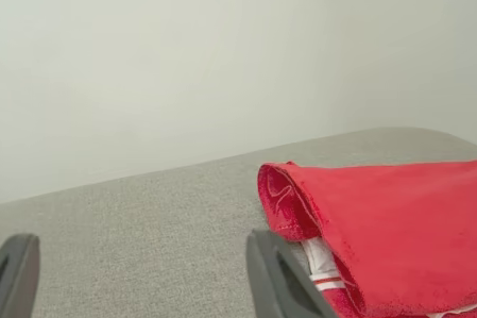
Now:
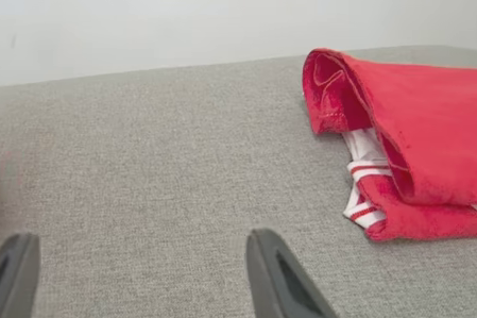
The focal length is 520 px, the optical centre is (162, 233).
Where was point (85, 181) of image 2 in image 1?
[60, 316]
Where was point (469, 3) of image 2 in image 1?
[411, 80]
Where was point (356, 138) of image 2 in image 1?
[312, 248]
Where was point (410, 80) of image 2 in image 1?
[355, 187]
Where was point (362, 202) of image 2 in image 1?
hidden
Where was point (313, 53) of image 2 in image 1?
[264, 167]
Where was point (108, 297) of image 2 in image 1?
out of view
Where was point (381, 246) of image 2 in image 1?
out of view
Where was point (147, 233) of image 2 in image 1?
out of view
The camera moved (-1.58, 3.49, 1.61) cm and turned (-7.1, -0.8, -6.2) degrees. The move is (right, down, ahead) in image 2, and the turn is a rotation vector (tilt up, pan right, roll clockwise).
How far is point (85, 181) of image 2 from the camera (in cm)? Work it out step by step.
Same point in image 1: (60, 316)
Lens distortion: small
Without the rotation = (60, 316) rotated by (7.1, 0.8, 6.2) degrees = (64, 240)
Parallax in y = 240 − 181 = 59 px
Pixels from centre = 240 − 233 = 7 px
Depth = (focal length × move down − pixels from centre × move ahead) ÷ parallax = (520 × 3.49 − 7 × 1.61) ÷ 59 = (1814.8 − 11.27) ÷ 59 = 1803.53 ÷ 59 = 30.6 cm
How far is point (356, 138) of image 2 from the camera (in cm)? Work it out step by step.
Same point in image 1: (312, 248)
Lens distortion: small
Without the rotation = (312, 248) rotated by (7.1, 0.8, 6.2) degrees = (321, 200)
Parallax in y = 200 − 138 = 62 px
Pixels from centre = 200 − 233 = -33 px
Depth = (focal length × move down − pixels from centre × move ahead) ÷ parallax = (520 × 3.49 − (-33) × 1.61) ÷ 62 = (1814.8 − (-53.13)) ÷ 62 = 1867.93 ÷ 62 = 30.1 cm
